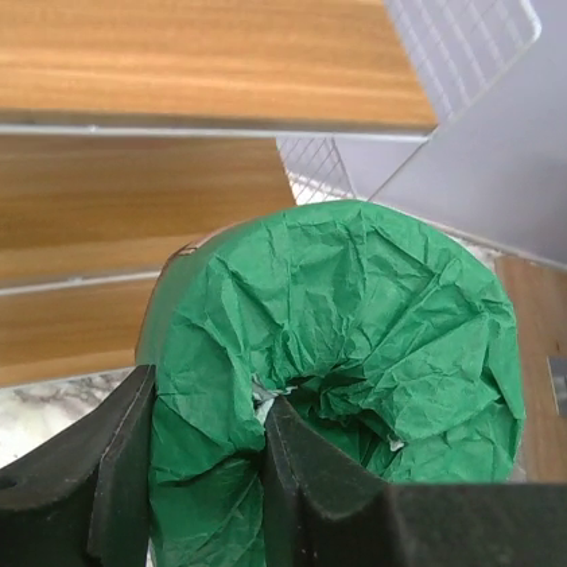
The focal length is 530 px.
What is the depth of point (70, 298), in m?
0.615
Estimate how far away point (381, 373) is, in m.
0.128
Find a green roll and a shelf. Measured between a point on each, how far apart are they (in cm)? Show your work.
Green roll: at (368, 337), depth: about 12.8 cm
Shelf: at (139, 61), depth: about 24.7 cm
Offset across the image: about 15.0 cm
Depth offset = 24.7 - 12.8 = 11.9 cm
Straight-line distance = sqrt(offset across the image^2 + depth offset^2) = sqrt(15.0^2 + 11.9^2) = 19.1 cm
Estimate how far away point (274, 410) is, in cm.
11.9
